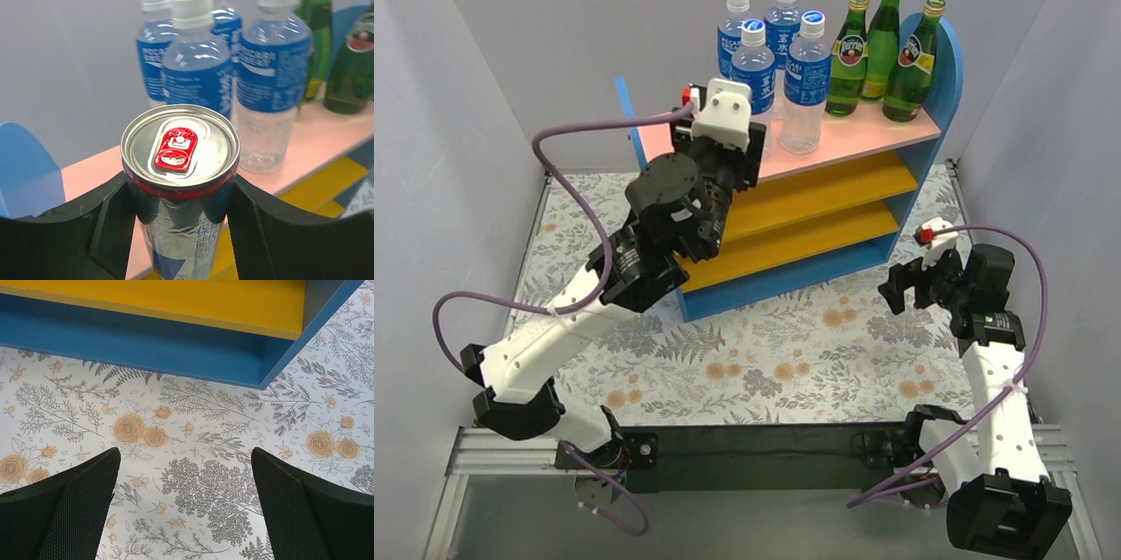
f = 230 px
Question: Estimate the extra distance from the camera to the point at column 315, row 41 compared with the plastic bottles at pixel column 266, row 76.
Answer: approximately 12.7 centimeters

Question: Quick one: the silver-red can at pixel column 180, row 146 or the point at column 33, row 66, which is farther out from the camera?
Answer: the point at column 33, row 66

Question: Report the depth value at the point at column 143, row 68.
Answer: approximately 25.4 centimeters

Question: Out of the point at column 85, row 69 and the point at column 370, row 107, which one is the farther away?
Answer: the point at column 85, row 69

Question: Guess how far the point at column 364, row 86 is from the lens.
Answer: approximately 32.6 centimeters

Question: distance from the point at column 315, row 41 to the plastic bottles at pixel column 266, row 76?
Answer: approximately 19.7 centimeters

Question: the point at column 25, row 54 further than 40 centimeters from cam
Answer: yep

